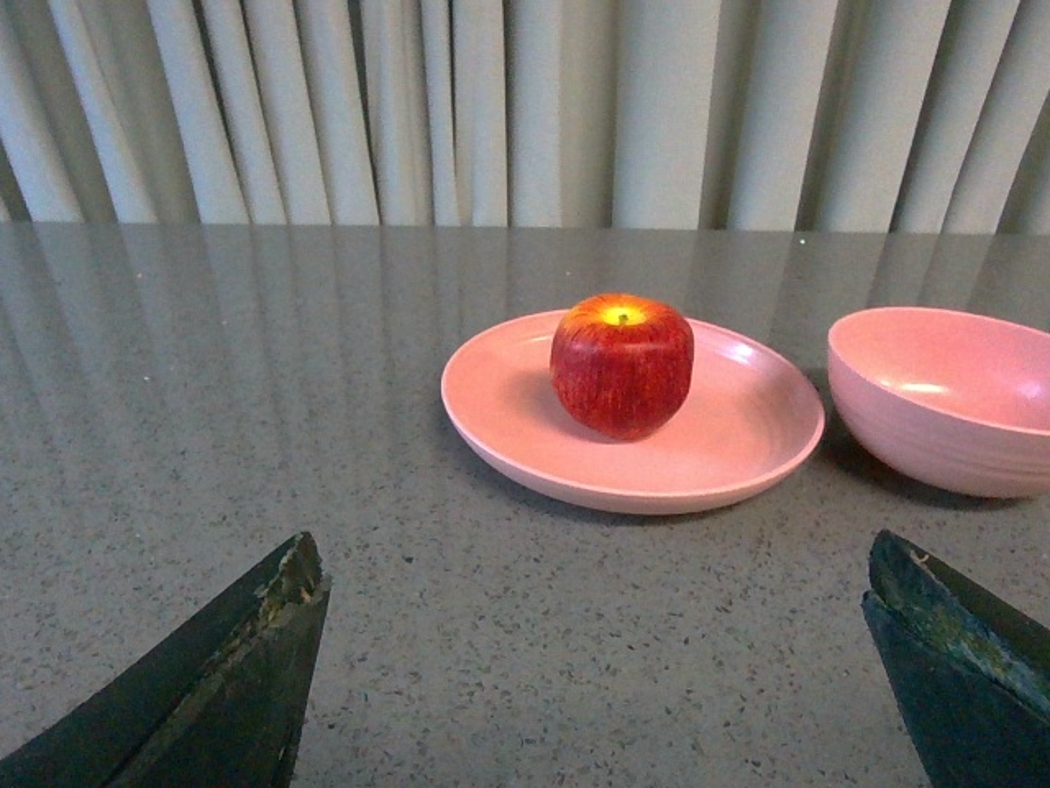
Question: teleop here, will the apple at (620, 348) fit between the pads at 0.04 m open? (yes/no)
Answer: No

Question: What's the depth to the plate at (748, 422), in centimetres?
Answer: I'd say 35.0 cm.

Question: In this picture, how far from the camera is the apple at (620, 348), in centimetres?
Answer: I'd estimate 29.9 cm.

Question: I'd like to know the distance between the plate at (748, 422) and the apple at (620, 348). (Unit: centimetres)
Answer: Around 9.8 cm.

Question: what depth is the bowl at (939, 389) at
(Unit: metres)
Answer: Maybe 0.370 m.

